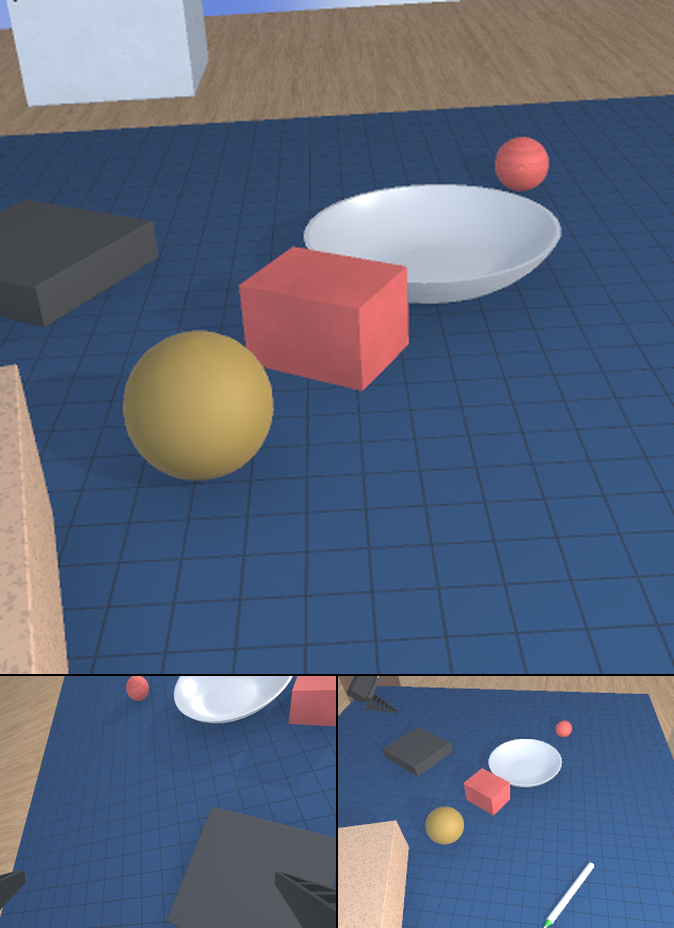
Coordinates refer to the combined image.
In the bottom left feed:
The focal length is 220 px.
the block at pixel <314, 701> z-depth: 22.4 cm.
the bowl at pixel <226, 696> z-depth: 31.7 cm.
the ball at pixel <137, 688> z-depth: 36.7 cm.
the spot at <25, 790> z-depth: 154.7 cm.
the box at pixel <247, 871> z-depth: 18.6 cm.
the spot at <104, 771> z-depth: 35.4 cm.
